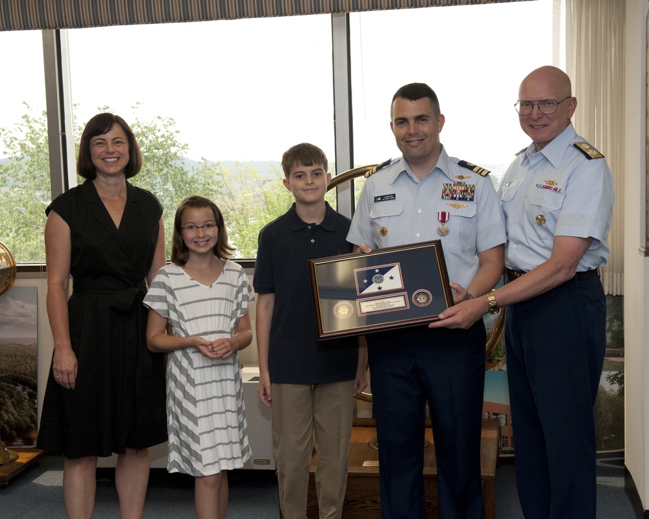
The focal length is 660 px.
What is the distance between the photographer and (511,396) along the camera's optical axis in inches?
86.7

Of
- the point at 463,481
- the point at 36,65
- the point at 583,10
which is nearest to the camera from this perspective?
the point at 463,481

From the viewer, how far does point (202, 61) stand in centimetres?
359

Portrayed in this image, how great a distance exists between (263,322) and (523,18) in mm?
2155

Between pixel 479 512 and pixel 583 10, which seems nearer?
pixel 479 512

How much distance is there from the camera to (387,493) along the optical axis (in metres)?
2.17

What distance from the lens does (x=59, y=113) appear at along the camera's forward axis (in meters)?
3.68

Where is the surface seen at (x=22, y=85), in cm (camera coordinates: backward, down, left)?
(-374, -98, 170)

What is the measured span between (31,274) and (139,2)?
158cm

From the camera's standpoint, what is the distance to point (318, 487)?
2334mm

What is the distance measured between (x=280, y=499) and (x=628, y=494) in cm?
164

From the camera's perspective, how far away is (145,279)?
2479 mm

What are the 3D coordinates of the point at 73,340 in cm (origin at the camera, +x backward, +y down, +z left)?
(-228, 28, 86)

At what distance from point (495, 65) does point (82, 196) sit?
218 cm

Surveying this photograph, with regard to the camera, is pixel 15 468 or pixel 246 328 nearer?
pixel 246 328

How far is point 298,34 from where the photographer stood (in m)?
3.54

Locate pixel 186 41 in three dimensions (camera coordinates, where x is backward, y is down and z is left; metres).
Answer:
(-3.59, -1.18, 0.75)

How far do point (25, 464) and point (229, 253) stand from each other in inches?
76.1

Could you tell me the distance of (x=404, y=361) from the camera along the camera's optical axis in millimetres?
2082

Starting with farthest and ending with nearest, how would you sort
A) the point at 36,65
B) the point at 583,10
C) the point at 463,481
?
the point at 36,65 > the point at 583,10 > the point at 463,481

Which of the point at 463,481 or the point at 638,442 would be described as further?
the point at 638,442

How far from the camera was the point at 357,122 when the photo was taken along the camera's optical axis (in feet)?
11.6

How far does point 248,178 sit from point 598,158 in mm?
2039
